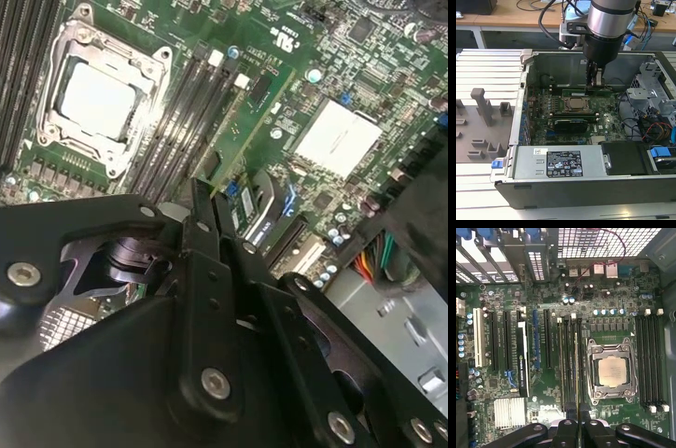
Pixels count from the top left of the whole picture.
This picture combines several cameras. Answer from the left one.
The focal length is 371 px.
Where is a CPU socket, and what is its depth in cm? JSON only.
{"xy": [99, 98], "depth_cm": 25.0}
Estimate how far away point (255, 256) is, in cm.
13.1
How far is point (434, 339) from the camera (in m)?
0.216
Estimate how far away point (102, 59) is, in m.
0.239
